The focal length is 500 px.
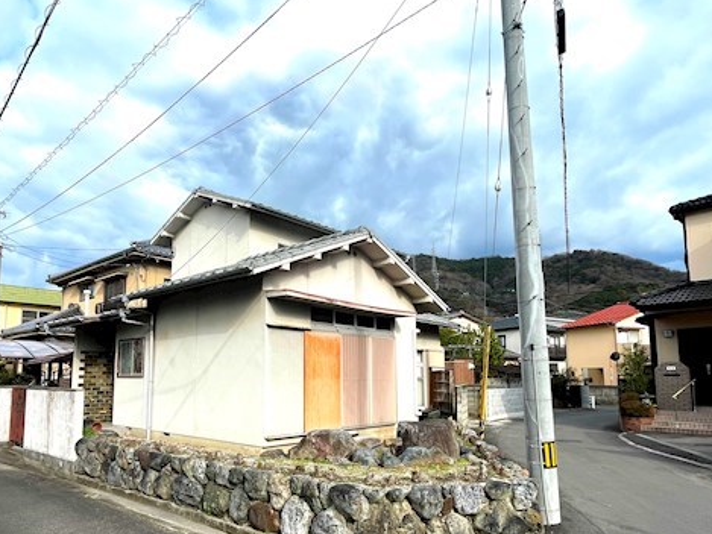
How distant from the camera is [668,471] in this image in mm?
9719

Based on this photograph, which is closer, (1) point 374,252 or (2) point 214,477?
(2) point 214,477

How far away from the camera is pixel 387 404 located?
11.4 meters

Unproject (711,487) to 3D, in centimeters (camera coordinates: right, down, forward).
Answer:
(584, 372, 852)

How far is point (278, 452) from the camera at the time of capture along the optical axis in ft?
26.3

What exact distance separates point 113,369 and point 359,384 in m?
6.98

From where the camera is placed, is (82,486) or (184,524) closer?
(184,524)

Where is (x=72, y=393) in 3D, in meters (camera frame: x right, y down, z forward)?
(-6.04, 2.71, 9.88)

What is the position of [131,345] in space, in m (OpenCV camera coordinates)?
(-5.56, 1.97, 11.75)

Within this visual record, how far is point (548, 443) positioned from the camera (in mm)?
6191

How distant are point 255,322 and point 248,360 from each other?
699 millimetres

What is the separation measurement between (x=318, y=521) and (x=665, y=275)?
304ft

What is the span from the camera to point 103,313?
11219 mm

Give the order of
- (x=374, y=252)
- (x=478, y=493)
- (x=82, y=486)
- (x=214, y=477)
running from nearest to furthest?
(x=478, y=493) → (x=214, y=477) → (x=82, y=486) → (x=374, y=252)

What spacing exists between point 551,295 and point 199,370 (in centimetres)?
7375

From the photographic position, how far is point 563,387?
86.5ft

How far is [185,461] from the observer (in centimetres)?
726

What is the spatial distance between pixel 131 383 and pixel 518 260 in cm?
914

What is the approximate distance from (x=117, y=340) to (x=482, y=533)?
33.5ft

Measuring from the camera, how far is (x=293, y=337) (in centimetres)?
923

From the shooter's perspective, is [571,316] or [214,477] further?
[571,316]

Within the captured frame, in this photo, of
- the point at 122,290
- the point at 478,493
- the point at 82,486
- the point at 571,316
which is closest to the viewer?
the point at 478,493

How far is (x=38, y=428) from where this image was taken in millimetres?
10802
